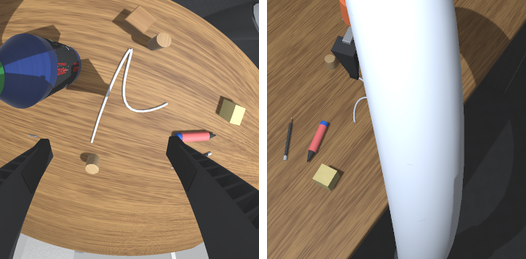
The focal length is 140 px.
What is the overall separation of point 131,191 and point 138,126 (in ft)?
0.556

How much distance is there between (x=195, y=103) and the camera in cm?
22.3

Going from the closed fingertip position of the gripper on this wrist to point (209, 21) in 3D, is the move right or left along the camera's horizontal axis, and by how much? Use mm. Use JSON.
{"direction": "right", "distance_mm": 253}

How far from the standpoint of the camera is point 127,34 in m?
0.165

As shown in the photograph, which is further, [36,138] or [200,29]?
[36,138]

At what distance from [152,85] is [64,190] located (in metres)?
0.304

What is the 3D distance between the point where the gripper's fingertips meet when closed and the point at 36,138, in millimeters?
202

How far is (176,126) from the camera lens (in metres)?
0.239

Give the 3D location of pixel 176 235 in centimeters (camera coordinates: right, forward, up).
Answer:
(24.7, 52.0, -51.8)

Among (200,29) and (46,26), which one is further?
(200,29)

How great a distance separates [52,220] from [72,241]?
0.259 metres

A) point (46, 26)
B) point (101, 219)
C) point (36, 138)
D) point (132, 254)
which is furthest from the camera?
point (132, 254)

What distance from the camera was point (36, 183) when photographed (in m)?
0.068

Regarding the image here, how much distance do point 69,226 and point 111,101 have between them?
49.2 centimetres

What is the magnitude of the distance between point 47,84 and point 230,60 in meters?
0.288

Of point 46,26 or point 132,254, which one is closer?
point 46,26

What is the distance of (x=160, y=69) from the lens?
193mm

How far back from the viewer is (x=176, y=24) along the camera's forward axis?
0.162 meters

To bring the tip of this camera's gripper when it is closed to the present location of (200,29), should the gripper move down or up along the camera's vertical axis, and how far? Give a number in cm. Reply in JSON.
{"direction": "up", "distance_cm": 17.3}

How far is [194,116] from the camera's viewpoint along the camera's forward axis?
9.20 inches

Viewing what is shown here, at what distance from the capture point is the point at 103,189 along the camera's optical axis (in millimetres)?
297

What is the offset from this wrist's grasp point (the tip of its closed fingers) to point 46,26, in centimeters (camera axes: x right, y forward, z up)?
(-10.5, 4.0, 17.2)

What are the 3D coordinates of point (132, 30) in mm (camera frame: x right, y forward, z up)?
(8, 152, 131)

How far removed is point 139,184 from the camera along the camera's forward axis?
0.978ft

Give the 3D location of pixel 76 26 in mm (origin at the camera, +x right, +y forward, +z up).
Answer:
(-72, 150, 149)

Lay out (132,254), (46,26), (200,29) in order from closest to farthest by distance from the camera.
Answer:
(46,26) < (200,29) < (132,254)

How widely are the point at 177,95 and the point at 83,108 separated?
0.152m
